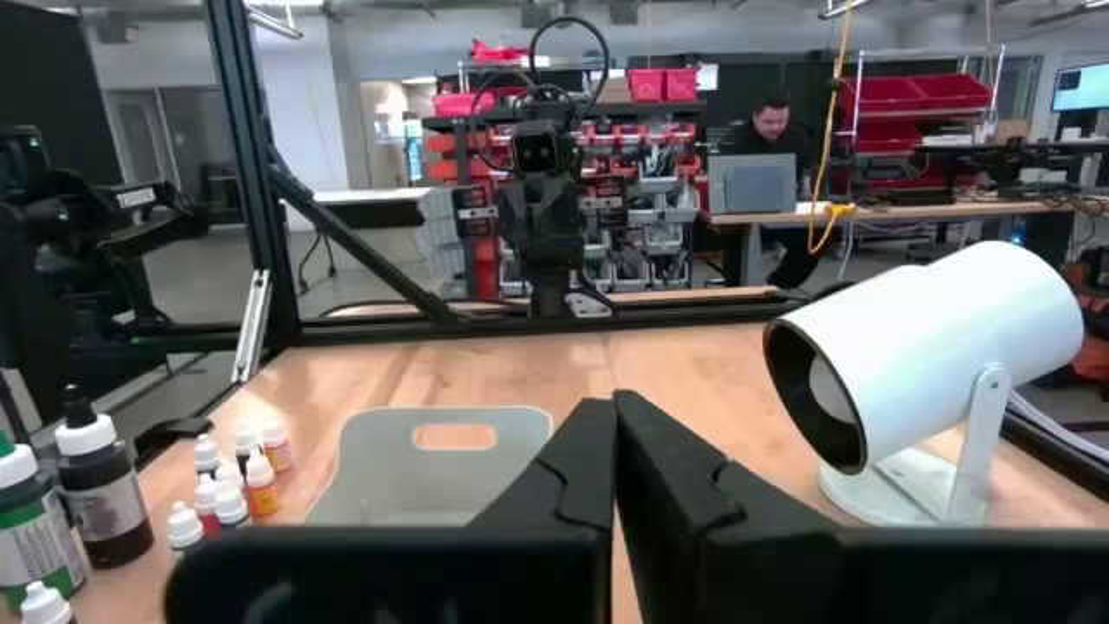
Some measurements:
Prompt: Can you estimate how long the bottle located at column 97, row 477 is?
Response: 117 millimeters end to end.

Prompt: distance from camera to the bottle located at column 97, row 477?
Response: Maybe 343 millimeters.

